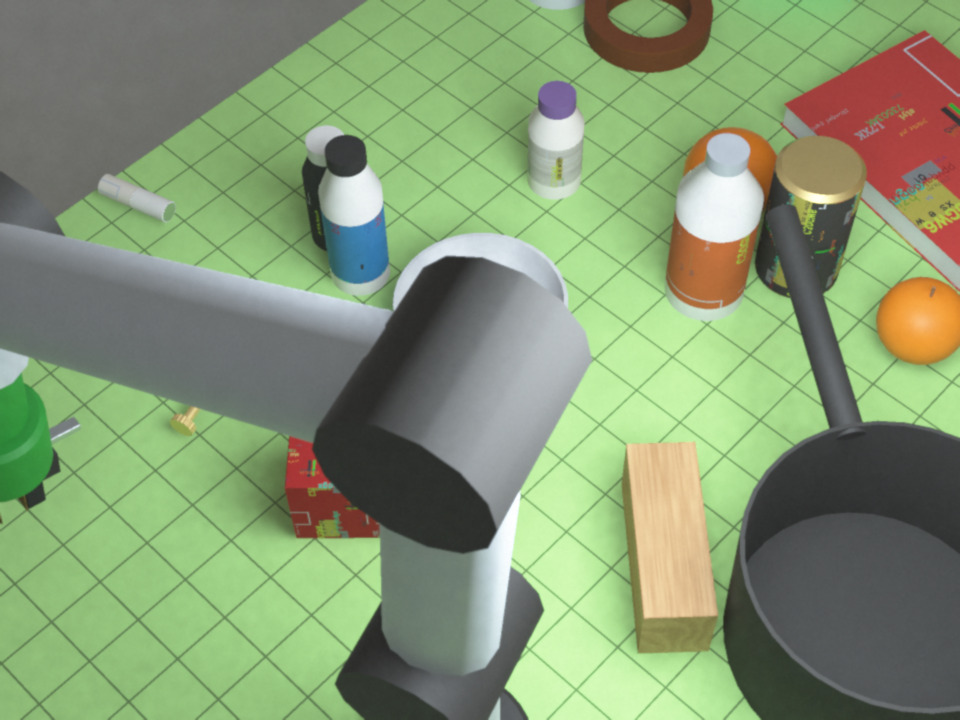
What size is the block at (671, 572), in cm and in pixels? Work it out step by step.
Physical size: about 14.1 cm
Edges: (659, 443), (679, 651)
Apparent size = sqrt((679 - 659)^2 + (651 - 443)^2) = 209 px
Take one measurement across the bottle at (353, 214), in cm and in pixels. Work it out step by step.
Physical size: about 4.5 cm
Edges: (322, 218), (383, 211)
Apparent size = sqrt((383 - 322)^2 + (218 - 211)^2) = 61 px
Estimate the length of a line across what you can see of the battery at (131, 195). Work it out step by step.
Physical size: about 6.8 cm
Edges: (100, 182), (173, 213)
Apparent size = sqrt((173 - 100)^2 + (213 - 182)^2) = 79 px
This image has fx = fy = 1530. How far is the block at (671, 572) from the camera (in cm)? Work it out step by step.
Depth = focal length * physical size / apparent size = 1530 * 14.1 / 209 = 103.2 cm
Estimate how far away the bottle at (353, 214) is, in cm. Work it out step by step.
Depth = focal length * physical size / apparent size = 1530 * 4.5 / 61 = 112.9 cm
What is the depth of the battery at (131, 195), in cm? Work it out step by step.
Depth = focal length * physical size / apparent size = 1530 * 6.8 / 79 = 131.7 cm
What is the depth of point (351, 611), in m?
1.048
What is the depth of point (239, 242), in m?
1.236
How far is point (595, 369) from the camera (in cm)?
116.0
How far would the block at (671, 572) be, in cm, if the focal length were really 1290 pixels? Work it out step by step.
Depth = focal length * physical size / apparent size = 1290 * 14.1 / 209 = 87.0 cm
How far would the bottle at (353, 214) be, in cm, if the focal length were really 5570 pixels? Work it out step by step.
Depth = focal length * physical size / apparent size = 5570 * 4.5 / 61 = 410.9 cm
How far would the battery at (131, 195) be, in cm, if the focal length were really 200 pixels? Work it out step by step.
Depth = focal length * physical size / apparent size = 200 * 6.8 / 79 = 17.2 cm
